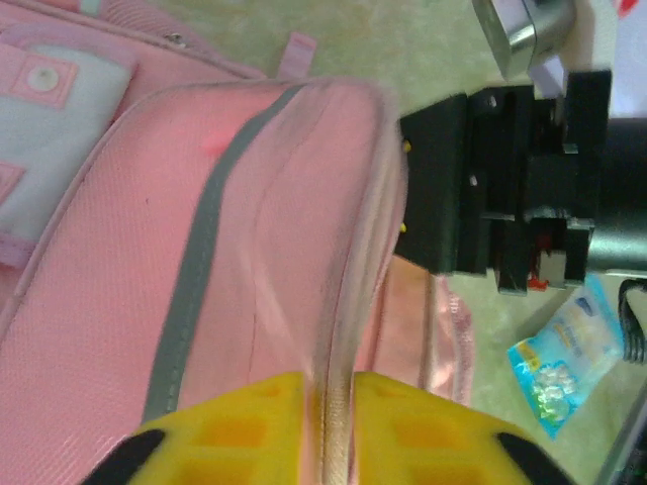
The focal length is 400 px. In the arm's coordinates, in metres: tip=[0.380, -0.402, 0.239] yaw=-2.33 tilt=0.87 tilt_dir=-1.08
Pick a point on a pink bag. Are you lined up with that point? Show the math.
Pink bag: at (147, 239)
Where the gripper would land if it went straight down: (328, 366)
Offset right in the image: about -0.052 m
Offset up in the image: about 0.052 m
Image right, in the arm's axes = (cos(yaw), sin(yaw)) = (cos(-2.33), sin(-2.33)) = (-0.688, -0.725)
Image up, in the arm's axes = (-sin(yaw), cos(yaw)) = (0.725, -0.688)
Move = offset right * image right + offset up * image up = -0.052 * (-0.688, -0.725) + 0.052 * (0.725, -0.688) = (0.073, 0.002) m
New position = tip + move = (0.380, -0.402) + (0.073, 0.002) = (0.453, -0.400) m
Length of the move = sqrt(0.073^2 + 0.002^2) = 0.073 m
Lined up (within 0.02 m)? 0.073 >= 0.02, so no
